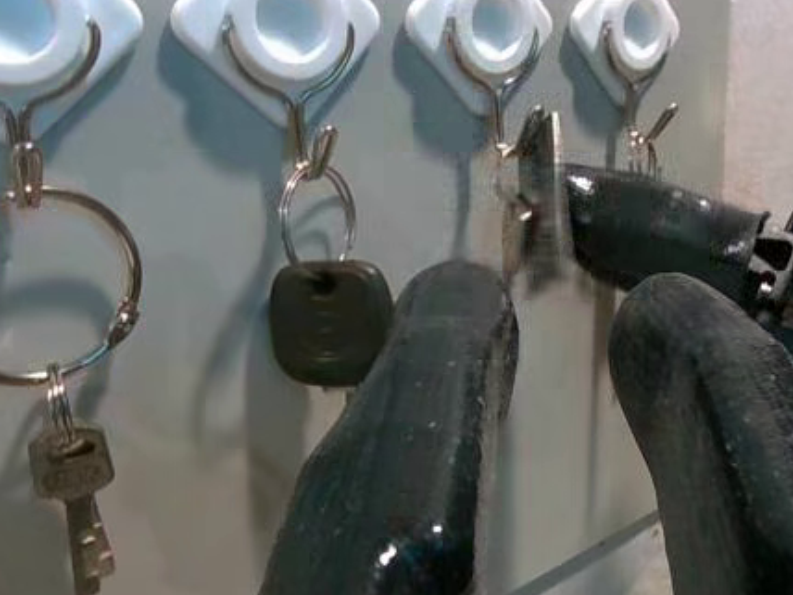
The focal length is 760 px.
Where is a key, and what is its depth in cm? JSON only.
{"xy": [330, 306], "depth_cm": 18.7}
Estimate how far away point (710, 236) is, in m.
0.198
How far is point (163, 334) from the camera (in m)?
0.177
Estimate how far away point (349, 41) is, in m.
0.189
